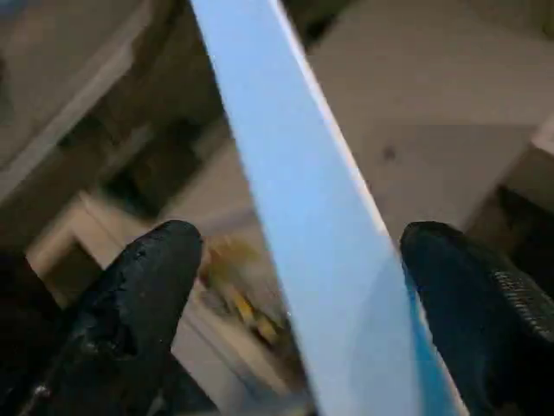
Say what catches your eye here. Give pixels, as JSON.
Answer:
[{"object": "white leg", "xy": [293, 208]}]

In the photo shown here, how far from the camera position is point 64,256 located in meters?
0.819
